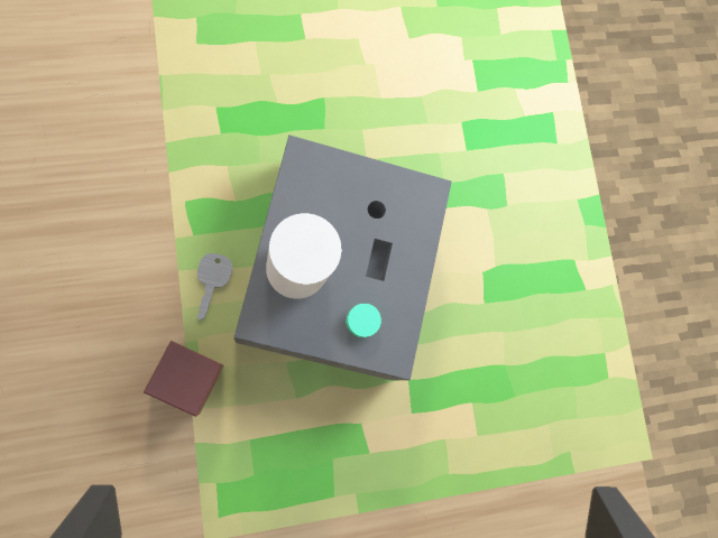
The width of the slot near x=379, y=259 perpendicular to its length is 13 mm.
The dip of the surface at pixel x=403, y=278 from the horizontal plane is 0°.
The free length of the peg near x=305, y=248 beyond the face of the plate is 65 mm.
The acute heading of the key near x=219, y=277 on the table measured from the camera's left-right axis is 75°.
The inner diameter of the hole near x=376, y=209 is 13 mm.
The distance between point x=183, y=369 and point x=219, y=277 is 77 mm.
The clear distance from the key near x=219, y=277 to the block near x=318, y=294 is 16 mm.
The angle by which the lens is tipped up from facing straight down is 14°.
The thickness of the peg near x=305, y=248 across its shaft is 40 mm.
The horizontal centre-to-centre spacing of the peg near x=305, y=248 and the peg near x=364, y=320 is 55 mm.
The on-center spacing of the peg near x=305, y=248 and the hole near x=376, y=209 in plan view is 68 mm.
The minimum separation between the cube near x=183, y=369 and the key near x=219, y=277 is 22 mm.
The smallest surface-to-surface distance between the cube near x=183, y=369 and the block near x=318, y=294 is 18 mm.
